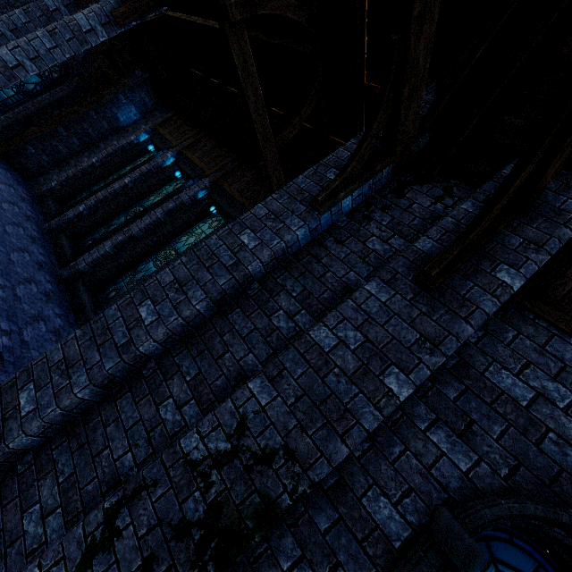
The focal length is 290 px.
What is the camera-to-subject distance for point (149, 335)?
10.4ft

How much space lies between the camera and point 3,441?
2.86 m

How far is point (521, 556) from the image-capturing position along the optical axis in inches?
87.9

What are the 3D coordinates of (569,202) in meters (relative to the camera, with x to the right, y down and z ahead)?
(2.92, -0.86, 2.95)

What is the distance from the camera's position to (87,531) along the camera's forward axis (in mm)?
2291

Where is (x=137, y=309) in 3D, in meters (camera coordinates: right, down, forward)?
(-1.77, 0.28, 3.39)

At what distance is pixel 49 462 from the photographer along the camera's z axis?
2943mm

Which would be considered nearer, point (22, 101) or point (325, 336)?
point (325, 336)

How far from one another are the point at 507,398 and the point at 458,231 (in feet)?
5.39

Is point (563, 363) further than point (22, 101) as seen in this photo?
No

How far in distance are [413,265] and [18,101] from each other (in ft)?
54.5

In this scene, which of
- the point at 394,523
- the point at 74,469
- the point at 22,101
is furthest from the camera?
the point at 22,101

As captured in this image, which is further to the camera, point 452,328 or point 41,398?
point 41,398

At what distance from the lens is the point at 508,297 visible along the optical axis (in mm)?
2609

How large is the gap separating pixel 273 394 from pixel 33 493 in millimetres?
2615

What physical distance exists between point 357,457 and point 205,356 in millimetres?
1835

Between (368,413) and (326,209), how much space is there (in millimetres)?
2374

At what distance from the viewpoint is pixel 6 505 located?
2809mm

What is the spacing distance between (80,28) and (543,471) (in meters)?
9.99

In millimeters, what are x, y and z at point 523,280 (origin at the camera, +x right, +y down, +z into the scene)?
(2201, -54, 2652)

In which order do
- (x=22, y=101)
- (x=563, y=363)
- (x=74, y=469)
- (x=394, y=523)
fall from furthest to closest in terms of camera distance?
(x=22, y=101), (x=74, y=469), (x=563, y=363), (x=394, y=523)

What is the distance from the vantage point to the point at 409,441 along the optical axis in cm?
240

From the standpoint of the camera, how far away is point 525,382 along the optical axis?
245cm
